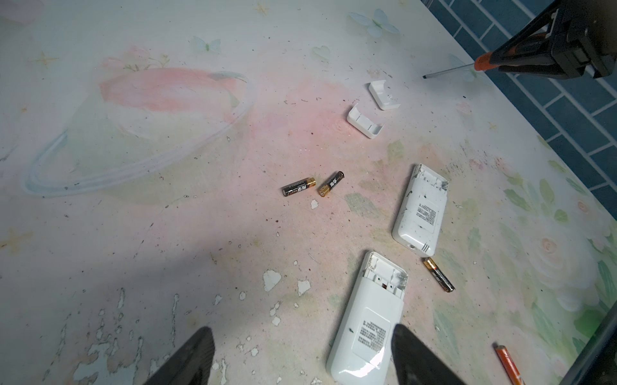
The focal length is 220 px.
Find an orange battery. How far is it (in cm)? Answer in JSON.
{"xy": [502, 352], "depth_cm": 25.0}
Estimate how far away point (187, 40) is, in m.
0.333
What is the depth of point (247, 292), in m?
0.220
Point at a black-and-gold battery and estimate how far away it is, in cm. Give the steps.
Position in the image: (305, 183)
Opposite edges: (282, 192), (315, 180)
Size in pixels = √((315 - 282)² + (192 - 180)²) = 35 px
Real size ≈ 4.5 cm
Distance from the camera = focal length · real size / size in pixels = 220 · 4.5 / 35 = 28.3 cm
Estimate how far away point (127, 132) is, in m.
0.256
